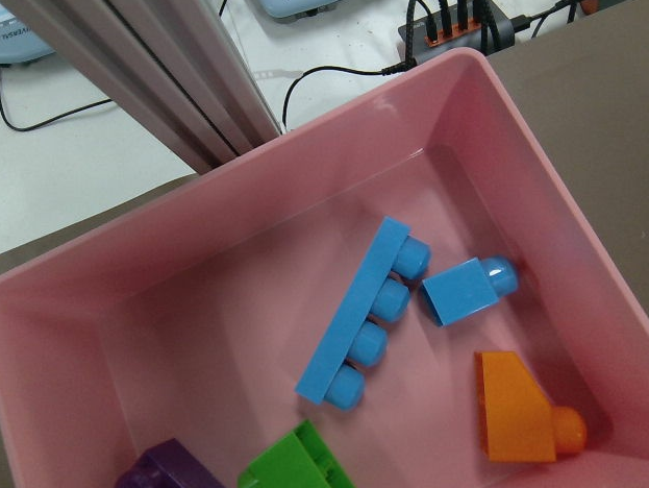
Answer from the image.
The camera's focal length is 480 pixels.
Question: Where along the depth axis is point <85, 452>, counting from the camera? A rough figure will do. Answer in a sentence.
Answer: Measured from the camera, point <85, 452> is 12 inches away.

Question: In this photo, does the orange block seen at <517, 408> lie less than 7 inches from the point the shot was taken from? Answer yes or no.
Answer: No

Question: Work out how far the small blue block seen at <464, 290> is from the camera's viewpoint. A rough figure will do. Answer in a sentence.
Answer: The small blue block seen at <464, 290> appears at a camera distance of 12 inches.

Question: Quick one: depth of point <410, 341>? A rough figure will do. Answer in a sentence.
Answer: The scene depth at point <410, 341> is 13 inches.

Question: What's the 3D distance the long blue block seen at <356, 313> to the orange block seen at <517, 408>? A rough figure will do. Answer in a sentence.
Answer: In the real scene, the long blue block seen at <356, 313> and the orange block seen at <517, 408> are separated by 4 inches, point to point.

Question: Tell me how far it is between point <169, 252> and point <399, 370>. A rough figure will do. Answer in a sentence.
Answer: Going straight from point <169, 252> to point <399, 370> covers 7 inches.

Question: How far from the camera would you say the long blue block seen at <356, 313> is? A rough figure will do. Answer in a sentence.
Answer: The depth of the long blue block seen at <356, 313> is 12 inches.

